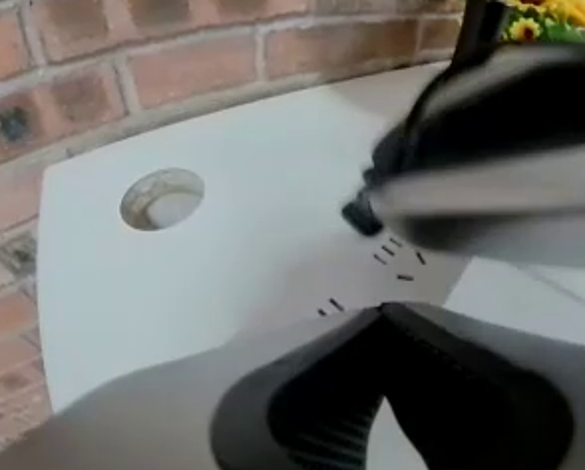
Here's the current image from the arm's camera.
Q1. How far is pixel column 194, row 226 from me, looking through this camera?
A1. About 0.192 metres.

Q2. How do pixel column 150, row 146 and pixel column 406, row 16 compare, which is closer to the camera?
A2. Pixel column 150, row 146.

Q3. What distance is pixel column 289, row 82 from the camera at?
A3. About 0.293 metres.

